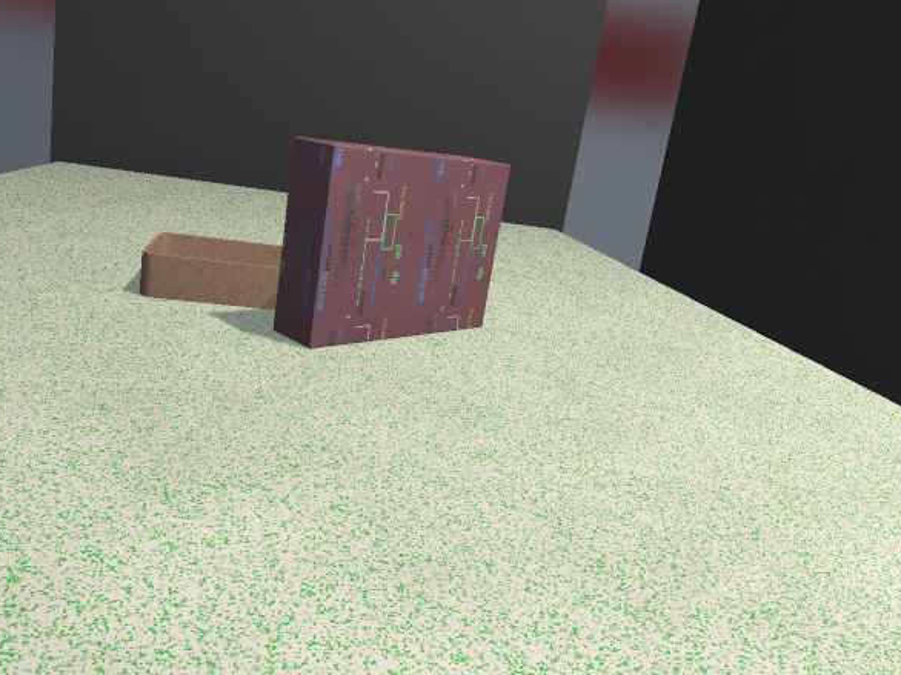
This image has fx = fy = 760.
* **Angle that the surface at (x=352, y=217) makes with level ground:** 90°
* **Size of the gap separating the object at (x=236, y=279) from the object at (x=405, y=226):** 2 cm
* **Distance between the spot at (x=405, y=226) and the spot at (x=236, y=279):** 12 cm
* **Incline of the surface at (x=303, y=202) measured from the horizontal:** 90°
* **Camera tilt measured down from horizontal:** 15°
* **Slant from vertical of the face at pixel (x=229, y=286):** 0°
